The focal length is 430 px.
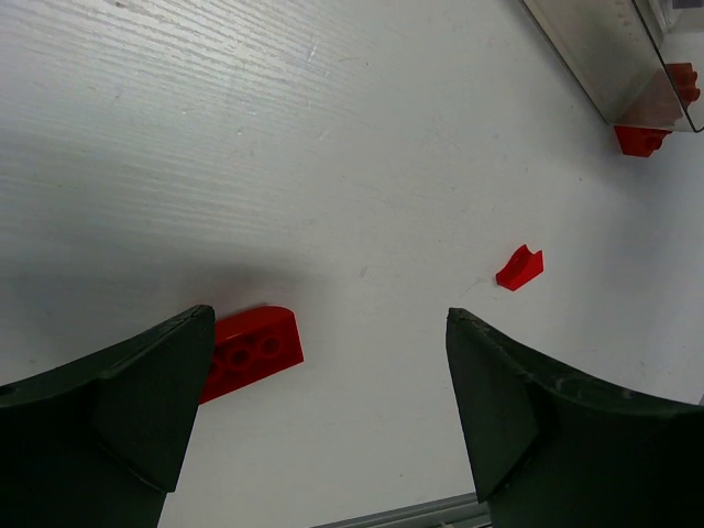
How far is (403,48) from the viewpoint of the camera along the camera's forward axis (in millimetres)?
224

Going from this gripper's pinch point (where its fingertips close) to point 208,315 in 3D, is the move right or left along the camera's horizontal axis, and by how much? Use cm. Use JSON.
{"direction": "left", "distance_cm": 4.1}

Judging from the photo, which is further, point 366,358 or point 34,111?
point 366,358

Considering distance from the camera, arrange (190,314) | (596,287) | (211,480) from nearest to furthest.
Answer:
1. (190,314)
2. (211,480)
3. (596,287)

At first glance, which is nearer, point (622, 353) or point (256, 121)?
point (256, 121)

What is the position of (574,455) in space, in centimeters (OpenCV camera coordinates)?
(3.6, 2.9, 6.6)

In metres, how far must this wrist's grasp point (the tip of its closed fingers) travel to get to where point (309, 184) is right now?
0.098

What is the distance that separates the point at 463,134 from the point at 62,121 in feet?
0.681

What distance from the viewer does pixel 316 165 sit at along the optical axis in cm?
22.4

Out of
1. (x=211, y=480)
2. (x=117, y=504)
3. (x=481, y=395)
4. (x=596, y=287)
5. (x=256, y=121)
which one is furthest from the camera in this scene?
(x=596, y=287)

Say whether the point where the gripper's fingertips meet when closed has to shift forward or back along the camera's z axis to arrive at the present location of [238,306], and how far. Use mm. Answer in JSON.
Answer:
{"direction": "forward", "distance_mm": 81}

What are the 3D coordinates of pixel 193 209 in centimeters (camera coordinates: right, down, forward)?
(-7.1, -2.8, 20.3)

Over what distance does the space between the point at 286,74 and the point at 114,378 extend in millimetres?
163

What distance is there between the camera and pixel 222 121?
7.71 inches

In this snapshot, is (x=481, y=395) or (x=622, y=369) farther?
(x=622, y=369)

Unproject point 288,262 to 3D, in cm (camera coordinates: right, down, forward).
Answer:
(-3.0, -0.3, 23.6)

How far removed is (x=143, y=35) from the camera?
17.1cm

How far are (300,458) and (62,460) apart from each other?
0.789 feet

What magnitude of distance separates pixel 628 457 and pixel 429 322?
251 mm

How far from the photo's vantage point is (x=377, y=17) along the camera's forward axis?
0.697 feet

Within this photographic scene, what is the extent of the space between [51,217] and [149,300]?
55mm

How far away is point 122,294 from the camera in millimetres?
201

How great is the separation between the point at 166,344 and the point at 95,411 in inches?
1.26

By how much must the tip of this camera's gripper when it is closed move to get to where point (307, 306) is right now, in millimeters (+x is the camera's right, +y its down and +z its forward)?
(-16, 5, 102)

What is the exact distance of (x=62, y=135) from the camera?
0.557ft

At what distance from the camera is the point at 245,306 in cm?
23.3

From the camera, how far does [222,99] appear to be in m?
0.193
